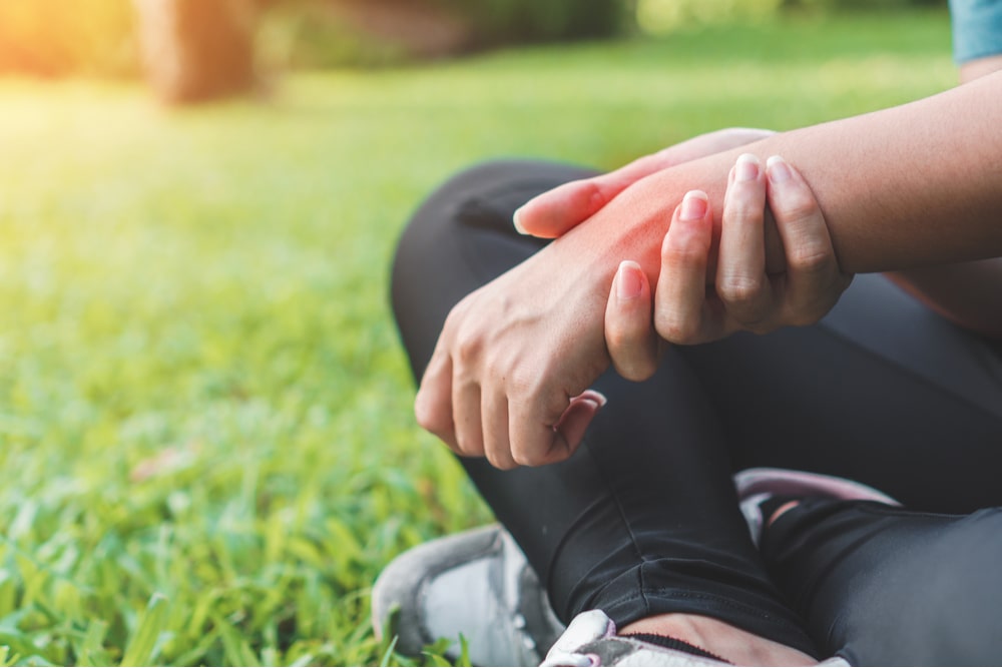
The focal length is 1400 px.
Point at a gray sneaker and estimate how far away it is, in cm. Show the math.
Position in the image: (795, 488)
Edges: (738, 494), (895, 500)
Span in pixels = √((895 − 738)² + (500 − 494)²) = 157 px
Actual span ≈ 7.0 cm
Depth = focal length × actual span ÷ span in pixels = 1400 × 7.0 ÷ 157 = 62.4 cm
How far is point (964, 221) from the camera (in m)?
0.515
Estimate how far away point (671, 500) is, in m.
0.574
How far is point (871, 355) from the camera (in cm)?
64.8
